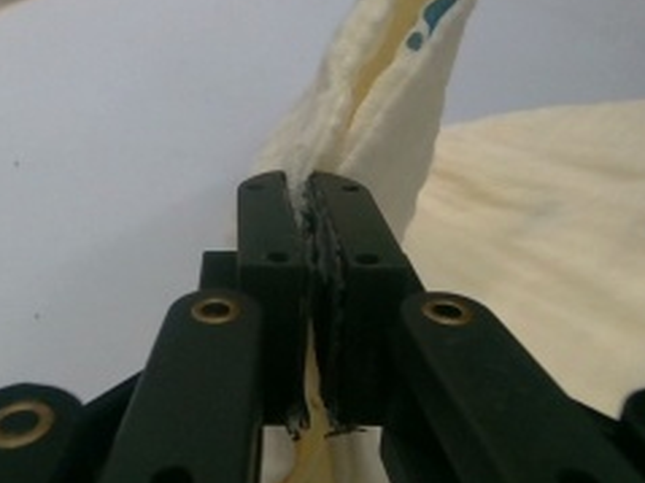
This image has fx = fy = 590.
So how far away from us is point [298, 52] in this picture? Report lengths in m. 0.312
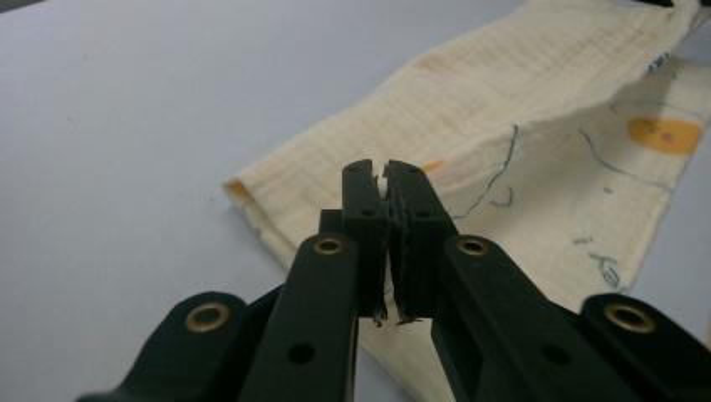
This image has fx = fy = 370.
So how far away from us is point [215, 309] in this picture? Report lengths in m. 0.063
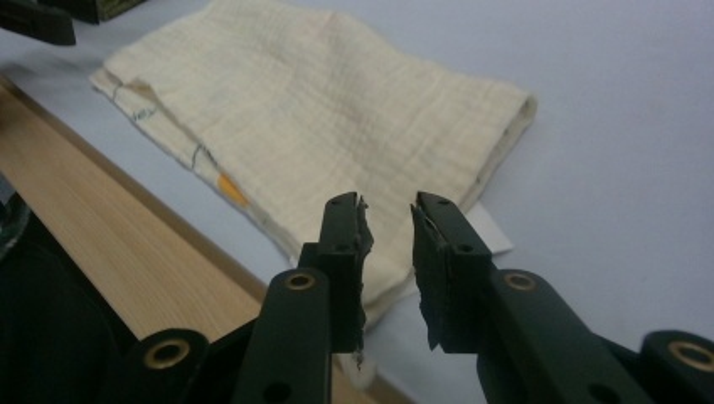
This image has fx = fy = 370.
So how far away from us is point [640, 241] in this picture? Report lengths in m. 0.145
